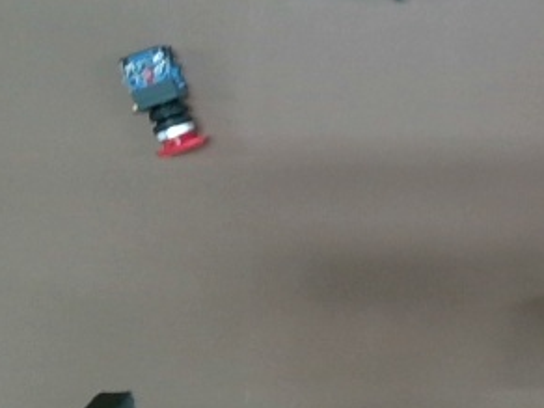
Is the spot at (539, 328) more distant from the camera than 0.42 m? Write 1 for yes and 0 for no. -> 1
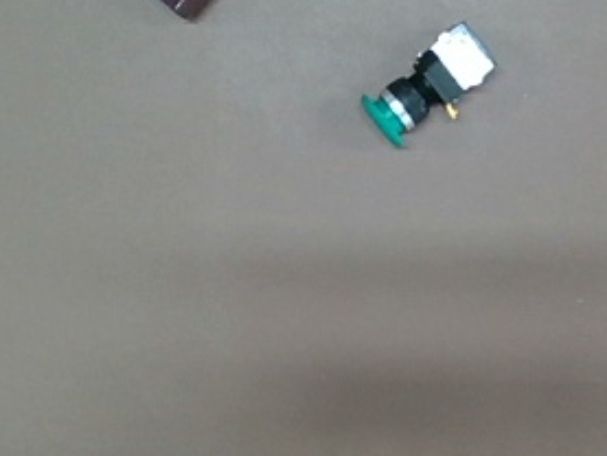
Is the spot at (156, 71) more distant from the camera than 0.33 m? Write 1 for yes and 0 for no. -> 1
